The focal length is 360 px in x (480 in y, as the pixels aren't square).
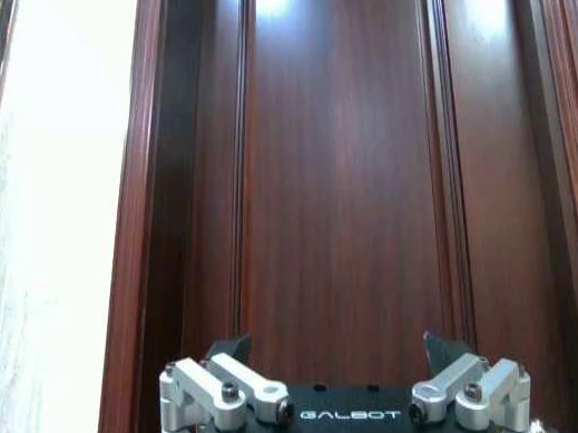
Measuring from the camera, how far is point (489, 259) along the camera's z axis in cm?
53.3

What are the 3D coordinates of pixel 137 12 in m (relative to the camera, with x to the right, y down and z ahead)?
(-0.338, -0.344, 0.851)

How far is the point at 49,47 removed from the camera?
1074 millimetres

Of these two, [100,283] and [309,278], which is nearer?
[309,278]

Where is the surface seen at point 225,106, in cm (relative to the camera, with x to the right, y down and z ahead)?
(-14.3, -19.0, 85.1)

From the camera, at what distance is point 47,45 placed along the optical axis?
3.531 ft

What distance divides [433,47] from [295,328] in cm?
46.2

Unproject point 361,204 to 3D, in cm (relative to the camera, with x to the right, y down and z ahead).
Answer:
(13.3, -1.7, 65.2)

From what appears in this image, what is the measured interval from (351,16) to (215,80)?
1.114ft

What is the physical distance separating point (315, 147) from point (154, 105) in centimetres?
34.4

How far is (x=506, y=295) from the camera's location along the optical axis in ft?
1.681

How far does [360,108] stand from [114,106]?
22.89 inches

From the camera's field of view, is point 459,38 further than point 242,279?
No

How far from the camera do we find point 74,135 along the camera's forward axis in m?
0.941

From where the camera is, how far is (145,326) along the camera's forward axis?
69.7 cm

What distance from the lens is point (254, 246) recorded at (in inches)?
29.05

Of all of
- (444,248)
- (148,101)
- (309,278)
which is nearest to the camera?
(444,248)

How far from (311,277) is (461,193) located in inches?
11.15

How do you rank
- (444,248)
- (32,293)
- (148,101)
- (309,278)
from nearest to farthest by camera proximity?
(444,248), (309,278), (148,101), (32,293)

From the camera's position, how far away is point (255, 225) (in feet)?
2.452

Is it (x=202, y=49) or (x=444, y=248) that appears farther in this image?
(x=202, y=49)

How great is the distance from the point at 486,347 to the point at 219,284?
0.500 m

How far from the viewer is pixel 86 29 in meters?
1.013
